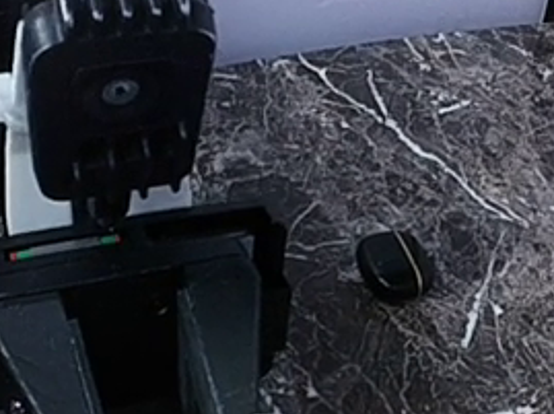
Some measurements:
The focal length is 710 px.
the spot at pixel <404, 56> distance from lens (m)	0.689
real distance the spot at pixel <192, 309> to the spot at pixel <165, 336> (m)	0.026
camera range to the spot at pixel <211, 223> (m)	0.198
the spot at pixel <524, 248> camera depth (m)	0.487
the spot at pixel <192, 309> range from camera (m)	0.166
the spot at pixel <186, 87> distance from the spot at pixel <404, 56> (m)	0.587
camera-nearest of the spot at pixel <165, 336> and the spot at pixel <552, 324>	spot at pixel <165, 336>
